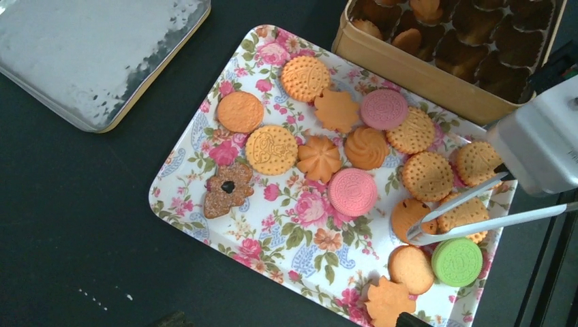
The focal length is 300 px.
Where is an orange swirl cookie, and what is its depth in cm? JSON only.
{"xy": [366, 150], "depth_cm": 27.2}
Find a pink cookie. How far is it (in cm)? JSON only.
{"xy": [352, 184], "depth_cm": 27.2}
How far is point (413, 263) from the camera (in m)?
0.261
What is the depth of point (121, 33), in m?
0.294
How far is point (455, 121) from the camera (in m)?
0.289
